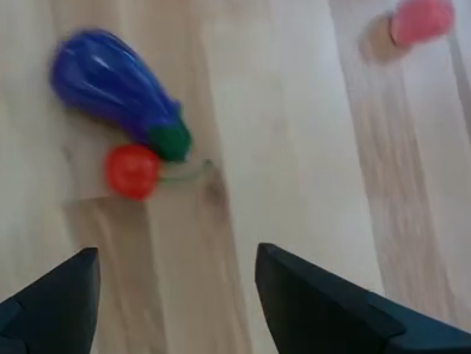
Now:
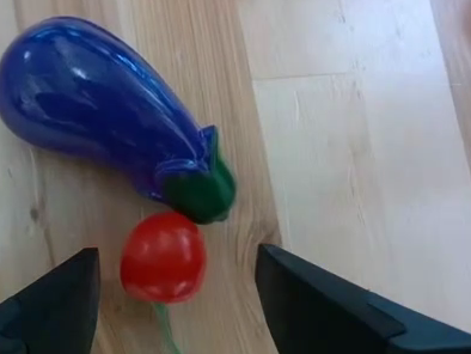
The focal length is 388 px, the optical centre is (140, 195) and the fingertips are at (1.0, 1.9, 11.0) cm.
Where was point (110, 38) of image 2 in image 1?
[119, 42]
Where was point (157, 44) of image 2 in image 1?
[147, 45]
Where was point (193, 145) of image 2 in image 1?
[166, 109]
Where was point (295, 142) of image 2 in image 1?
[237, 117]
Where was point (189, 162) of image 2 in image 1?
[163, 118]
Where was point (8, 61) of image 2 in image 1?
[59, 55]
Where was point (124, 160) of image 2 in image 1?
[125, 117]
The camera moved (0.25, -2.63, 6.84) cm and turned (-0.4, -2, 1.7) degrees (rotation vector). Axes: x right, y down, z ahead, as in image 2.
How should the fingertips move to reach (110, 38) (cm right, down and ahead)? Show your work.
Same point in image 1: (119, 42)
Lens distortion: small
With the camera's turn undone = (119, 42) rotated by (0.4, 2, -1.7) degrees = (128, 40)
Disparity in x = 128 - 110 = 18 px
Pixels from centre = 128 - 140 = -12 px
Depth = (focal length * move right - pixels from centre * move ahead) / disparity = (388 * 0.25 - (-12) * 6.84) / 18 = (97 - (-82.08)) / 18 = 179.08 / 18 = 9.9 cm
Right of the camera = (x - centre x) * depth / focal length = (110 - 140) * 9.9 / 388 = -0.8 cm
Down from the camera = (y - centre y) * depth / focal length = (38 - 195) * 9.9 / 388 = -4.0 cm
Offset = (right, down, depth) - fingertips = (-0.8, -4.0, 9.9) - (1.0, 1.9, 11.0) = (-1.8, -5.9, -1.1) cm
Would the fingertips close on that exact spot? no
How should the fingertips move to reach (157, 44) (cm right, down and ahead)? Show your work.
Same point in image 1: (147, 45)
Lens distortion: small
With the camera's turn undone = (147, 45) rotated by (0.4, 2, -1.7) degrees = (156, 41)
Disparity in y = 41 - 44 = -3 px, too small to triangulate
Depth ~ 13.2 cm
Right of the camera = (x - centre x) * depth / focal length = (157 - 140) * 13.2 / 388 = 0.6 cm
Down from the camera = (y - centre y) * depth / focal length = (44 - 195) * 13.2 / 388 = -5.1 cm
Offset = (right, down, depth) - fingertips = (0.6, -5.1, 13.2) - (1.0, 1.9, 11.0) = (-0.4, -7.0, 2.2) cm
Would the fingertips close on that exact spot? no
